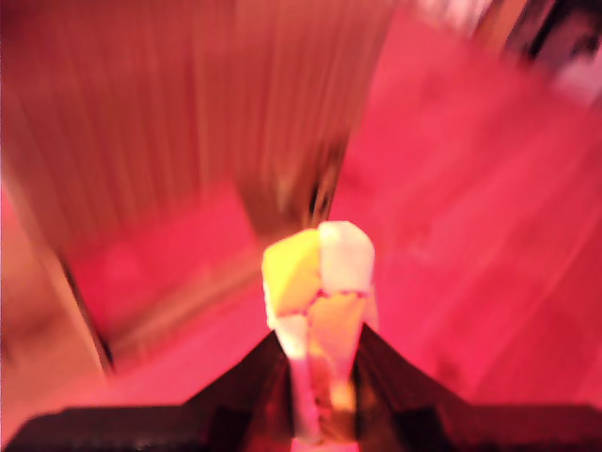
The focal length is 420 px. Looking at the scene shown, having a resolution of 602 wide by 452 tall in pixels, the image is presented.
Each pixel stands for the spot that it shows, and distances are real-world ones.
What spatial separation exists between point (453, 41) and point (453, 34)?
24 millimetres

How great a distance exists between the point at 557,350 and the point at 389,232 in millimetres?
137

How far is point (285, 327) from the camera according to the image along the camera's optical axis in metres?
0.098

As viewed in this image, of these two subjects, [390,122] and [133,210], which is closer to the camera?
[133,210]

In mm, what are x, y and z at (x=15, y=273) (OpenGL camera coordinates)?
(-179, -27, -264)

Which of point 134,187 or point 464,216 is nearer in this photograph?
point 134,187

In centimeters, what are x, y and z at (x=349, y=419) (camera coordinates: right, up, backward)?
(1.1, -4.5, -10.1)

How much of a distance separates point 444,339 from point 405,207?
11.6 centimetres

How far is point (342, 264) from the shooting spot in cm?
10.2

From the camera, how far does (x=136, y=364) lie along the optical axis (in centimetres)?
24.0

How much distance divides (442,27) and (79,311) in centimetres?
58.3

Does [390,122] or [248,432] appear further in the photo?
[390,122]

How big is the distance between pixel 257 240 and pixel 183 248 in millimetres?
47

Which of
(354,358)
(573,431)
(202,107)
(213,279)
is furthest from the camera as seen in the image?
(213,279)

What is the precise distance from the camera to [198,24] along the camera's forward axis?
0.131 metres

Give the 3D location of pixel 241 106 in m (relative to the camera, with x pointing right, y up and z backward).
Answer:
(-0.024, 0.047, -0.161)

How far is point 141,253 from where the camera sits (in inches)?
9.56

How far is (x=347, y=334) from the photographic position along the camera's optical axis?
0.098 m

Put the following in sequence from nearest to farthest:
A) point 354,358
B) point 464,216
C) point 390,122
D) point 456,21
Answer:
point 354,358, point 464,216, point 390,122, point 456,21

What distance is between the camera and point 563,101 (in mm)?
502

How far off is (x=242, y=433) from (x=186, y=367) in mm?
194

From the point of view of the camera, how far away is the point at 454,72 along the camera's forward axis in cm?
51.0

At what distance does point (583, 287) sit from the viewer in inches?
12.66
